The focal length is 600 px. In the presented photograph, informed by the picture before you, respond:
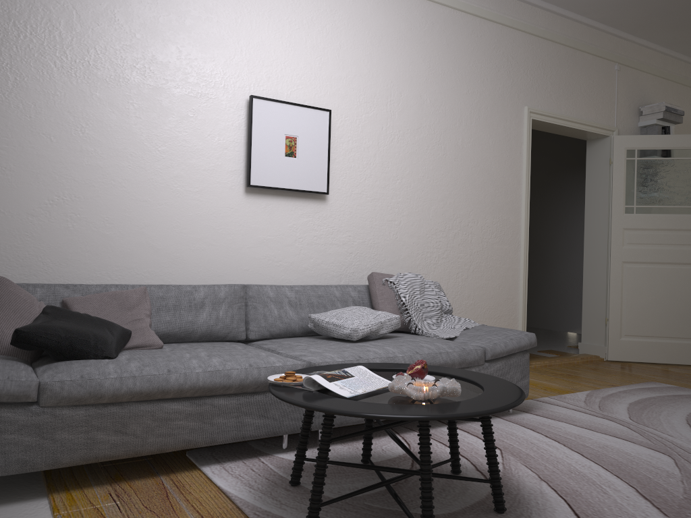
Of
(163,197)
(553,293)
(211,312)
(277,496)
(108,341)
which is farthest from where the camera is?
(553,293)

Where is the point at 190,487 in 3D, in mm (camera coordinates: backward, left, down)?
(-2319, 693, 886)

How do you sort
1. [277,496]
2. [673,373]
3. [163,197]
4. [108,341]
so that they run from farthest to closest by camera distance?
[673,373] > [163,197] > [108,341] > [277,496]

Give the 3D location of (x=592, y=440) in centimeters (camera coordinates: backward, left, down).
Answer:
(-307, -114, 93)

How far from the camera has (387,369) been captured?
2569 mm

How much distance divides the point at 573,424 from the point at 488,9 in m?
3.35

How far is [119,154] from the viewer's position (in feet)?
11.1

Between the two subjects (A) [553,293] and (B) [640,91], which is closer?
(B) [640,91]

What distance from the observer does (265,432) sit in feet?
8.66

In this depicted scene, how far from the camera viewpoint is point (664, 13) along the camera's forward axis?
212 inches

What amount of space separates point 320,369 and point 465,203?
8.78ft

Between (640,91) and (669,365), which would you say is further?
(640,91)

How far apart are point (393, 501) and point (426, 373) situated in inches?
19.1

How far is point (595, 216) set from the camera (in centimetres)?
591

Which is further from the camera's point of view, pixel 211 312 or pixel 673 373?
pixel 673 373

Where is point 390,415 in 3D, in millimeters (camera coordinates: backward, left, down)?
(-1783, -63, 464)

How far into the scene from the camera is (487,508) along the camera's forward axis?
217 centimetres

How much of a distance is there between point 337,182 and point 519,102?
197 centimetres

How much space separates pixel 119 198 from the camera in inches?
133

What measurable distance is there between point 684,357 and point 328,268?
12.0 feet

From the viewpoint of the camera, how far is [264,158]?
12.4 ft

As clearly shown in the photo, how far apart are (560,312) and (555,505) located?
659 centimetres

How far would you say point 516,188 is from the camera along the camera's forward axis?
511cm
